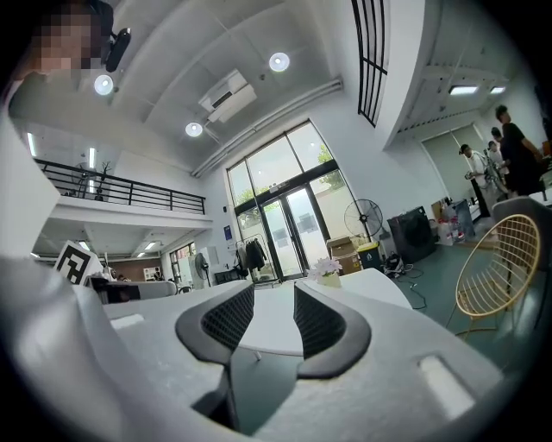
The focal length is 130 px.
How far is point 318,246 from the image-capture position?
10.659ft

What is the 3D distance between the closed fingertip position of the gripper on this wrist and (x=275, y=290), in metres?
0.90

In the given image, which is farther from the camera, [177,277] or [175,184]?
[177,277]

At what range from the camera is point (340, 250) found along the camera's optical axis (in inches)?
99.96

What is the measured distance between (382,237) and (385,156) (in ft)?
6.28

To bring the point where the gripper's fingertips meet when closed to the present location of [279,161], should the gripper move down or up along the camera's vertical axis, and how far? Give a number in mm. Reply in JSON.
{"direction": "up", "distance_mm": 1859}

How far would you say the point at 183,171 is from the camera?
175.96 inches

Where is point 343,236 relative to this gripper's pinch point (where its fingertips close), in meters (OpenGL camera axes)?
(1.541, -0.348, -2.465)

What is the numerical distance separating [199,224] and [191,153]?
3.38 metres

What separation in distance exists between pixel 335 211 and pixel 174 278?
26.631 ft

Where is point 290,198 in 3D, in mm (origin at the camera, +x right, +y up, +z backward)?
(529, 556, -3723)

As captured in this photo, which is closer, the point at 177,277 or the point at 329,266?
the point at 329,266

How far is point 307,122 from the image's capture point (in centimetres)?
362.0

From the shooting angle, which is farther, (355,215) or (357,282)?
(355,215)

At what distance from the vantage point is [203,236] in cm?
477.0

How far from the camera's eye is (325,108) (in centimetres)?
309.5

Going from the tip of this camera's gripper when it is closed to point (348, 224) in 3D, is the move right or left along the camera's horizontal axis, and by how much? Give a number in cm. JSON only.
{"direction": "right", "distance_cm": 190.2}

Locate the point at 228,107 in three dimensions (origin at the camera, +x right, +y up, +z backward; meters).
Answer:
(-1.308, 3.318, -3.119)

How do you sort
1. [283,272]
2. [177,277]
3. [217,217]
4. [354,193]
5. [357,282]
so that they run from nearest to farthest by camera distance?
[357,282]
[354,193]
[283,272]
[217,217]
[177,277]

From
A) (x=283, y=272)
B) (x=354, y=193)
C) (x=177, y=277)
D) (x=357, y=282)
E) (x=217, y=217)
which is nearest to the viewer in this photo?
(x=357, y=282)

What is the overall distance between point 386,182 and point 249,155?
4319 millimetres

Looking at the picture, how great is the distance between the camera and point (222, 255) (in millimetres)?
4205

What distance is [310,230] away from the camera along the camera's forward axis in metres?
3.39

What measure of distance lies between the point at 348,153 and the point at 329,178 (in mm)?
805

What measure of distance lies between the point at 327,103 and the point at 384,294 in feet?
15.97

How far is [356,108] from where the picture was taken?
8.713 feet

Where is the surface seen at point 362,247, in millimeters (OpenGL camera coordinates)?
(1687, -542, -2116)
